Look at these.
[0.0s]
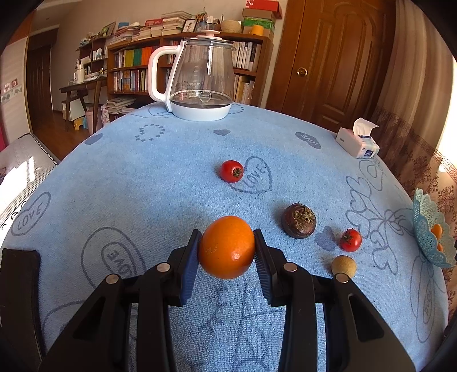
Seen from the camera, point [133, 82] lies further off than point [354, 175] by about 1021 mm.
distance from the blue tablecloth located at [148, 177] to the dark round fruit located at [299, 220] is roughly 179 mm
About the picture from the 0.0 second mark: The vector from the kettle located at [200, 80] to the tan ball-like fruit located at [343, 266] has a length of 393 mm.
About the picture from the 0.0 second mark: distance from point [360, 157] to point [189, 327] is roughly 517 mm
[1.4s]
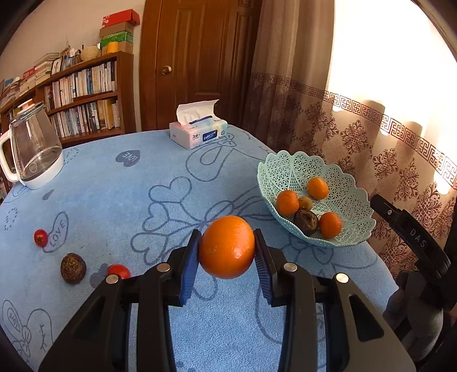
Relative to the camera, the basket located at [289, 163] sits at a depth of 329 mm.
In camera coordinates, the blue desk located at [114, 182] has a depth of 286 mm.
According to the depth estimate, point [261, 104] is 904 mm from the camera.
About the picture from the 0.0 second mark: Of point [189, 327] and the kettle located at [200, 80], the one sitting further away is the kettle located at [200, 80].
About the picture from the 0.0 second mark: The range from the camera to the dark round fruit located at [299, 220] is 166 mm.
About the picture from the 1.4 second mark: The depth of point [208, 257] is 98 mm.
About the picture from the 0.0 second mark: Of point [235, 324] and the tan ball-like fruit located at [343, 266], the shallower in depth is point [235, 324].
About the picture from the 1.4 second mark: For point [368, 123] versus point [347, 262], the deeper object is point [368, 123].
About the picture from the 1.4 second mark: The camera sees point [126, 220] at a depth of 227 mm.
